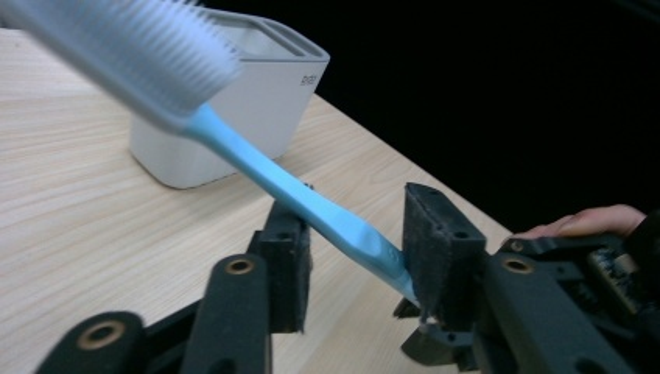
How far away from the viewer does the toothbrush located at (257, 167) sit, in metres?

0.085 meters

Please determine how far apart the container located at (234, 117) and the toothbrush located at (257, 167) are. Give it in metres.

0.171 meters

How far apart, point to point, are pixel (394, 270) and pixel (246, 21), in metres?

0.270 meters

From where this photo was taken, how far away is the container located at (234, 117), in metres?

0.242 meters

